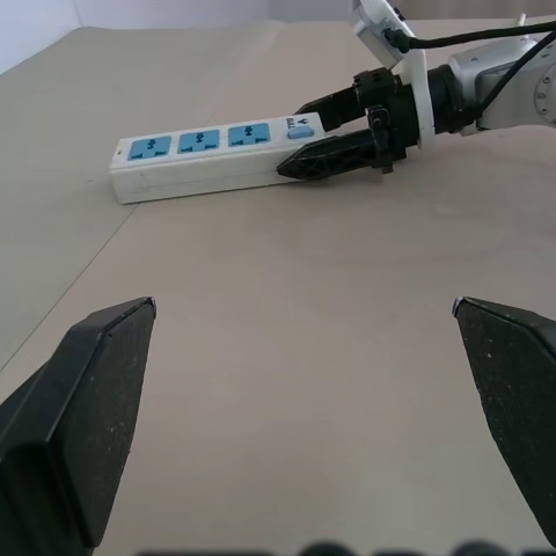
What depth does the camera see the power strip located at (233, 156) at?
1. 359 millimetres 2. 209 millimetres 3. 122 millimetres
1
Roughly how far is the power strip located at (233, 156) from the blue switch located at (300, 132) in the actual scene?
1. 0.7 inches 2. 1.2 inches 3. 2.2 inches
3
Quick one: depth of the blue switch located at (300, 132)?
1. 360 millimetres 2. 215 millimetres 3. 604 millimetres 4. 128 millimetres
1
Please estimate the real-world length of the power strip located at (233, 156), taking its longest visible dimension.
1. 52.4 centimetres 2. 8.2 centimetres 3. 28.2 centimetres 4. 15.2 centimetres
4
